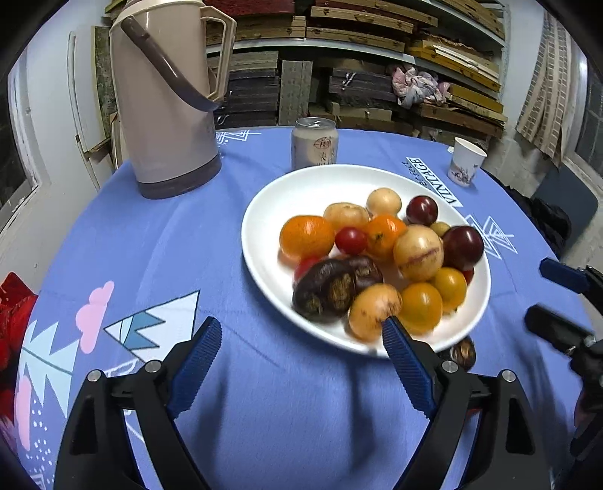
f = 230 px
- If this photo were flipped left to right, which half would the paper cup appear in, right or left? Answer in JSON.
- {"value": "left"}
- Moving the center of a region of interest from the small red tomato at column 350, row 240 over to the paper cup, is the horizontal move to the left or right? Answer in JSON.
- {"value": "right"}
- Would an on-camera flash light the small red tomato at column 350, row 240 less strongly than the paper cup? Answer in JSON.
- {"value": "no"}
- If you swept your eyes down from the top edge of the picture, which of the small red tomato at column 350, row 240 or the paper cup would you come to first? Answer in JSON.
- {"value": "the paper cup"}
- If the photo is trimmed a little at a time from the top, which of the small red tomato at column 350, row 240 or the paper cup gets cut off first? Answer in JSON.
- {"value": "the paper cup"}
